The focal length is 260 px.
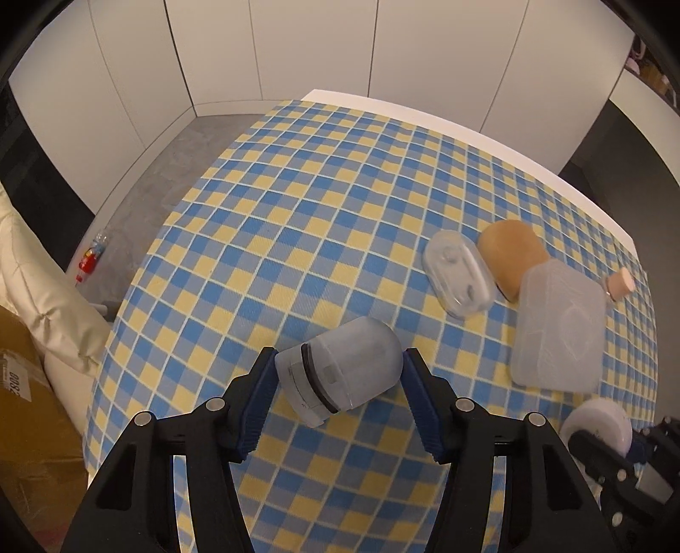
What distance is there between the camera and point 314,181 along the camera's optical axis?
0.622 ft

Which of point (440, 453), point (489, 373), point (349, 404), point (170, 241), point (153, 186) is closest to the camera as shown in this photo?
point (440, 453)

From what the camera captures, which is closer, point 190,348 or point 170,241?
point 190,348

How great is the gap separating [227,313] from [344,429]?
0.09 metres

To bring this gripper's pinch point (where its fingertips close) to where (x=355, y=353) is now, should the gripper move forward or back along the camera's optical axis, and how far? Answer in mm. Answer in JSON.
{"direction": "back", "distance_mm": 20}

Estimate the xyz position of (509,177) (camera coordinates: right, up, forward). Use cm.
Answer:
(17.7, 11.4, 21.0)

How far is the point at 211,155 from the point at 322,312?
3.419 ft

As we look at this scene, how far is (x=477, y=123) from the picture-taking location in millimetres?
773

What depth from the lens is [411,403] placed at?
0.10 metres

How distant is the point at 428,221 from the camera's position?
177mm

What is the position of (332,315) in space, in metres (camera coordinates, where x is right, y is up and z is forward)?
(-0.003, -0.016, 0.147)

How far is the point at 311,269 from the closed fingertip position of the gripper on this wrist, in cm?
5.5

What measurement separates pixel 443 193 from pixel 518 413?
0.17 m

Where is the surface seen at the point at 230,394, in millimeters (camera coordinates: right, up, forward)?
(-38, -38, 81)

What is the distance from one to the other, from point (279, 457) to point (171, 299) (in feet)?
0.39

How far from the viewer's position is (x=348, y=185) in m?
0.19

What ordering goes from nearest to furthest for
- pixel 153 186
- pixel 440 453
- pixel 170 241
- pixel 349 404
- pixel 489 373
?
pixel 440 453
pixel 349 404
pixel 489 373
pixel 170 241
pixel 153 186

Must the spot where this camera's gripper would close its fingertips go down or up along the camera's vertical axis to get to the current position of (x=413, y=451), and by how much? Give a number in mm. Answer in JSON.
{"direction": "down", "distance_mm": 54}

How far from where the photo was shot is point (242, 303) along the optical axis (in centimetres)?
14.8

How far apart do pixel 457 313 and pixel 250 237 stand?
0.14 m

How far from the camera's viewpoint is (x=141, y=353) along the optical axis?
0.13 m

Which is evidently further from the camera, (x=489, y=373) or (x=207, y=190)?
(x=207, y=190)

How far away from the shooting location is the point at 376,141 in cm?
21.5

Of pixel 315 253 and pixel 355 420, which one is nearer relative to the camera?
pixel 355 420

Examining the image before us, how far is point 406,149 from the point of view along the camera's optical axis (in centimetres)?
21.2

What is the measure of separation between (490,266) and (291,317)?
135 mm

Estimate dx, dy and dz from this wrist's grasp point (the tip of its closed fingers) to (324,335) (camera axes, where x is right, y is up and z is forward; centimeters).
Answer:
(-0.6, 1.3, -1.5)
